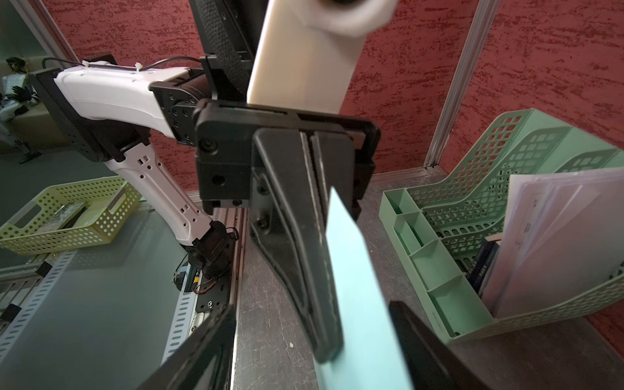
Query: Compute the depth of the spot at (455, 274) in camera coordinates.
Result: around 44.3 cm
Query: Which is closer to the camera if you compare the spot at (411, 200) and the spot at (515, 246)?
Result: the spot at (515, 246)
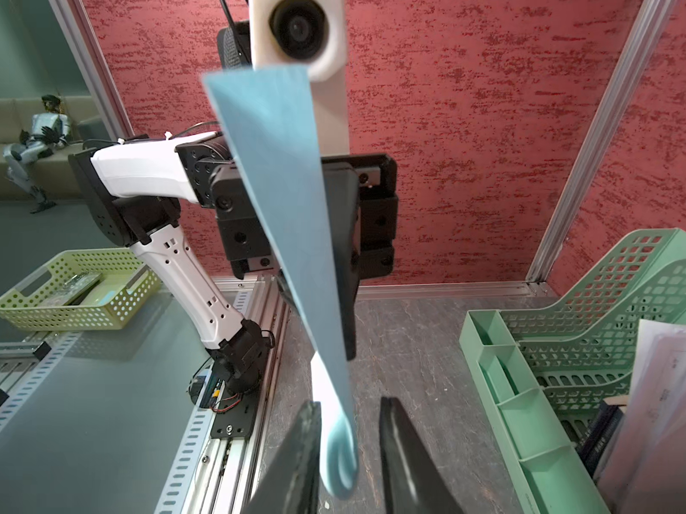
Query: Compute the depth of the spot at (96, 454) in camera coordinates.
Result: around 50.0 cm
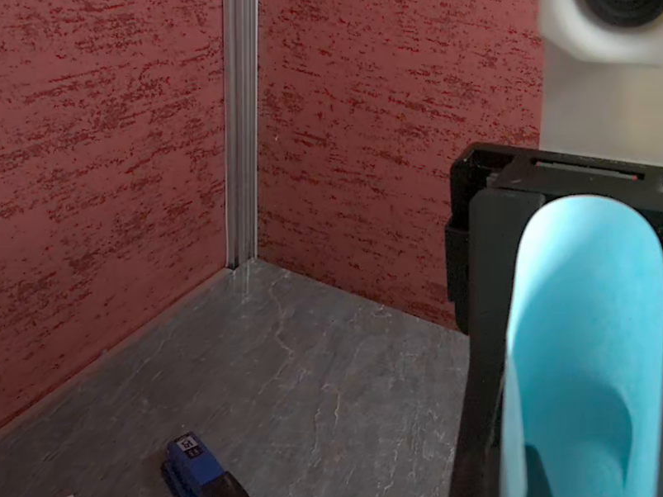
Query: Compute the depth of the spot at (106, 474) in camera coordinates.
Result: around 68.7 cm
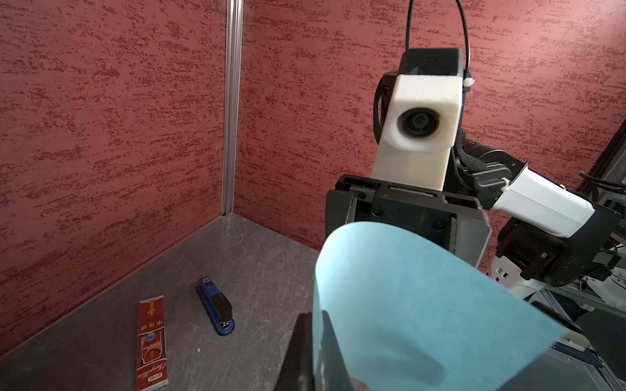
Query: Compute the depth of the spot at (199, 5) in camera coordinates.
Result: around 58.6 cm
